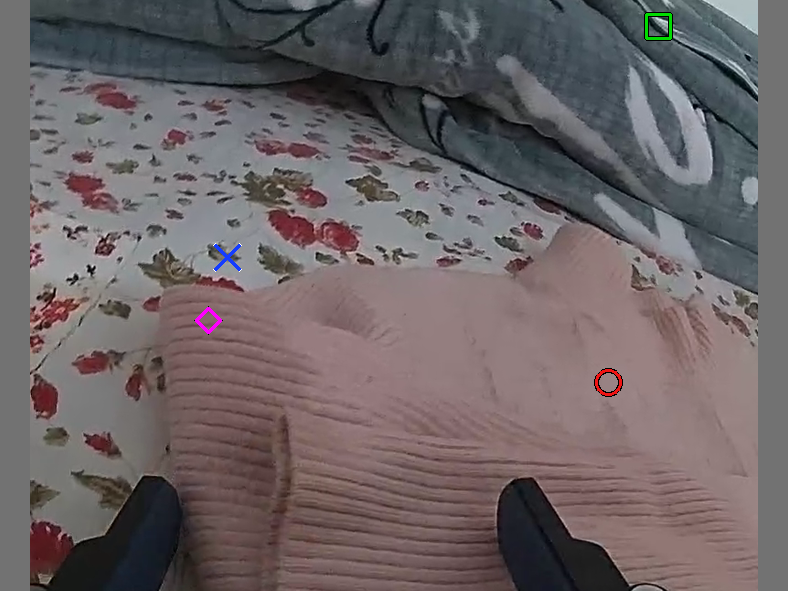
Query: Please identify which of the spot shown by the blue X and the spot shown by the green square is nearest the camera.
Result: the spot shown by the blue X
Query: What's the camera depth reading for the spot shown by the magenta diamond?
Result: 13.4 cm
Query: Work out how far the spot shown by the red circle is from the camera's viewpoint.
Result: 20.9 cm
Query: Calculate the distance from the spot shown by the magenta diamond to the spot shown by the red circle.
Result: 15.3 cm
